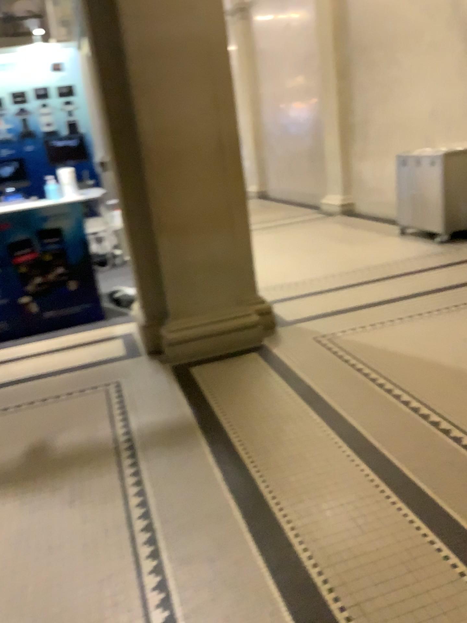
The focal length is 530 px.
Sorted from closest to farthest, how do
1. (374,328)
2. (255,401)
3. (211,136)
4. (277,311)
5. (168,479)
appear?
(168,479) → (255,401) → (211,136) → (374,328) → (277,311)

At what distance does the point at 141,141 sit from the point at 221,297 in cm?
120

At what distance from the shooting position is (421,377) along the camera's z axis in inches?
122

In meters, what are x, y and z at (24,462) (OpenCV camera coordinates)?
(-1.07, 0.81, 2.71)

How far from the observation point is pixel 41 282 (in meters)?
4.63

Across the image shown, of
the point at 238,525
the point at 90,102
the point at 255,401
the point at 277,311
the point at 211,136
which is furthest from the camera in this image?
the point at 277,311

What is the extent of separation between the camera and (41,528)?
221 centimetres

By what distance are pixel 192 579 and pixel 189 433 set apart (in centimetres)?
98

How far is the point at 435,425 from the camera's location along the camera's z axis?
8.50ft

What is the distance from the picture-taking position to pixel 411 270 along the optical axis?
473cm

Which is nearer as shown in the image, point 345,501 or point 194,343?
point 345,501

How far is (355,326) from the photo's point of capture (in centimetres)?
396

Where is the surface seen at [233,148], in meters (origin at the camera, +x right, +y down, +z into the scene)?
(0.01, -1.09, 3.66)

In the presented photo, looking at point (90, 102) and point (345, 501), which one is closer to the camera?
point (345, 501)

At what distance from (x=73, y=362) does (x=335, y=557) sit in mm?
2656

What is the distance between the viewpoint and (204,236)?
366 cm

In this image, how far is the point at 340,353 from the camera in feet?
11.5

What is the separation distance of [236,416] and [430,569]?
52.1 inches

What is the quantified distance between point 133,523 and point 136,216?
202 centimetres

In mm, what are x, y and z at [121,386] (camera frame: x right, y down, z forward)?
(-720, 535, 3420)

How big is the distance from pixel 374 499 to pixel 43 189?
152 inches

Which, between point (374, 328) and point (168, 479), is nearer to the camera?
point (168, 479)

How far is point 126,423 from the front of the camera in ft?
9.67
